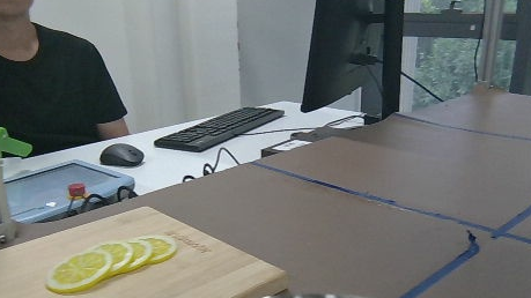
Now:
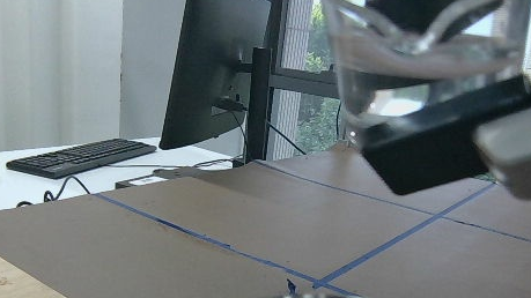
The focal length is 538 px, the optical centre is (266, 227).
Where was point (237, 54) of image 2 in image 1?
[368, 6]
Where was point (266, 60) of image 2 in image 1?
[398, 7]
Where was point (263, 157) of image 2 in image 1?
[398, 109]
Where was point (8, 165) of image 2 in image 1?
[156, 143]
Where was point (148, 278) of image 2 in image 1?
[326, 239]
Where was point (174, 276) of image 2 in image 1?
[349, 235]
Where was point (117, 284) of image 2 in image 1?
[298, 246]
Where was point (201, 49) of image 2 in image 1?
[335, 5]
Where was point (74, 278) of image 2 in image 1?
[258, 243]
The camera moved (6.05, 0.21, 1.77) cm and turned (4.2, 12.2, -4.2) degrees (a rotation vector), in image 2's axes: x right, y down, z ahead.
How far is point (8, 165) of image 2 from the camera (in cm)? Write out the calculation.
Same point in image 1: (156, 143)
Lens distortion: small
Without the rotation = (156, 143) rotated by (-4.2, -12.2, 4.2) degrees = (37, 166)
Parallax in x = 37 − 8 = 29 px
Pixels from centre = 37 − 266 = -229 px
Depth = (focal length × move right − pixels from centre × move ahead) ÷ parallax = (538 × 6.05 − (-229) × 1.77) ÷ 29 = (3254.9 − (-405.33)) ÷ 29 = 3660.23 ÷ 29 = 126.2 cm
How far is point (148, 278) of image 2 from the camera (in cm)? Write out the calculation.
Same point in image 1: (326, 239)
Lens distortion: small
Without the rotation = (326, 239) rotated by (-4.2, -12.2, 4.2) degrees = (209, 279)
Parallax in x = 209 − 148 = 61 px
Pixels from centre = 209 − 266 = -57 px
Depth = (focal length × move right − pixels from centre × move ahead) ÷ parallax = (538 × 6.05 − (-57) × 1.77) ÷ 61 = (3254.9 − (-100.89)) ÷ 61 = 3355.79 ÷ 61 = 55.0 cm
